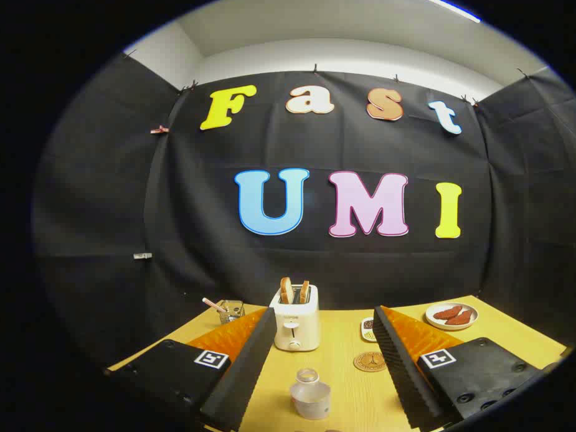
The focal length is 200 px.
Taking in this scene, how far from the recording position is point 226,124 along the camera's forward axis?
905 millimetres

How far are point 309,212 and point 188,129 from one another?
0.848 m

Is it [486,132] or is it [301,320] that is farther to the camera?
[486,132]

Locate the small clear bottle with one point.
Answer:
(310, 394)

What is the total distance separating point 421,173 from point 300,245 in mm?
674

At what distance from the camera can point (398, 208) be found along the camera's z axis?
2.559 feet

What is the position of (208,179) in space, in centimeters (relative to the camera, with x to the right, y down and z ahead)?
(-37.5, -19.2, 88.4)

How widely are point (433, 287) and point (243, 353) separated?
1011 mm

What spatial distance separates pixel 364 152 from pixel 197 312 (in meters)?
1.191

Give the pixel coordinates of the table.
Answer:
(356,398)

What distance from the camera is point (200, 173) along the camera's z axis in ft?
2.923

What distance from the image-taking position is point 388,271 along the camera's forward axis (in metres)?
0.762

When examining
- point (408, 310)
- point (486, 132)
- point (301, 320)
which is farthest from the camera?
point (486, 132)

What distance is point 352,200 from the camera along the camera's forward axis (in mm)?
804

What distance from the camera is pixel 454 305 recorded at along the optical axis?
0.515 meters

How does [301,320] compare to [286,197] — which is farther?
[286,197]

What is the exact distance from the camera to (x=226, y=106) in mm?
919

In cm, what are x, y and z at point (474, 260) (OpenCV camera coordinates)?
(96.7, 26.6, 71.7)

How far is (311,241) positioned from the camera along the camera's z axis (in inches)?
31.98
